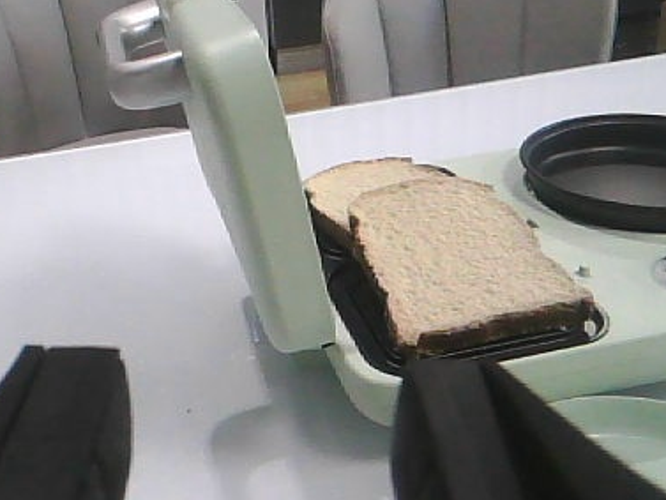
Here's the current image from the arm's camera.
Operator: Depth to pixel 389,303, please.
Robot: 0.478 m.
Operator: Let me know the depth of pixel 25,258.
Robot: 0.697 m.
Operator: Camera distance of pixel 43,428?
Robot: 0.095 m.
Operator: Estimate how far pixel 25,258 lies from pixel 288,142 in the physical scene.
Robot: 0.411 m.
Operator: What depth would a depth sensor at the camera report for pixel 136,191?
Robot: 0.804 m.
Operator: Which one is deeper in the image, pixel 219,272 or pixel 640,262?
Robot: Pixel 219,272.
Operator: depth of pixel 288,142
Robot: 0.363 m.
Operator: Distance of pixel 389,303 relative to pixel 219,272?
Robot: 0.221 m.
